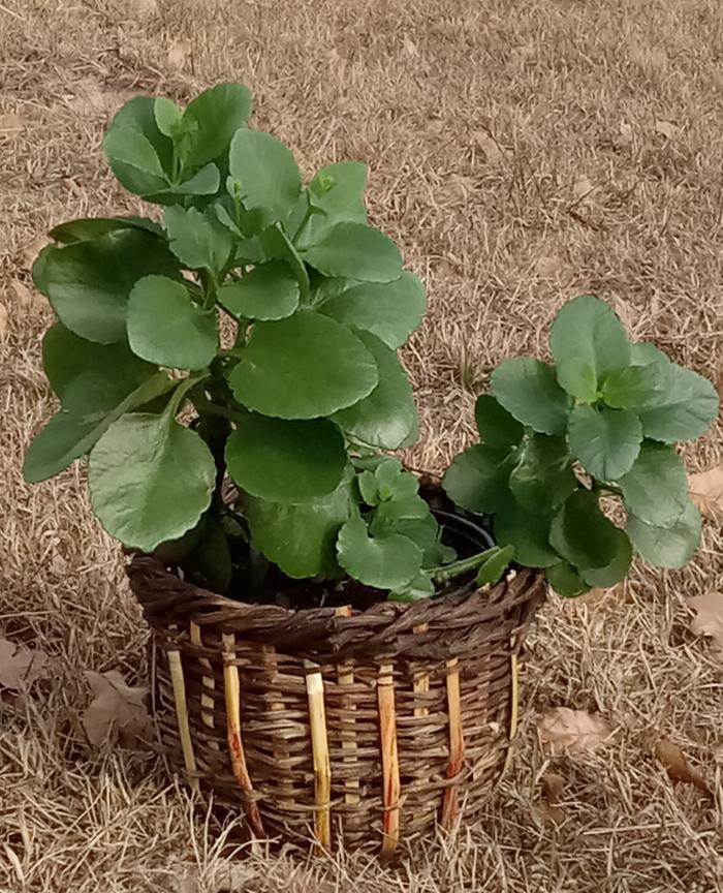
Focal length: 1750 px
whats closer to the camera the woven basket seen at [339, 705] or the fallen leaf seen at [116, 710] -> woven basket
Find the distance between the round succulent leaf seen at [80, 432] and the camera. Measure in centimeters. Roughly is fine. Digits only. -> 98
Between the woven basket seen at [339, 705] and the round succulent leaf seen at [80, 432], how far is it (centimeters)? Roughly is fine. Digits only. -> 22
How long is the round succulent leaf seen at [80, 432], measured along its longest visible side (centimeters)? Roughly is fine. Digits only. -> 10
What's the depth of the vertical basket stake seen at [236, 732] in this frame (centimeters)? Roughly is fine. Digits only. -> 104
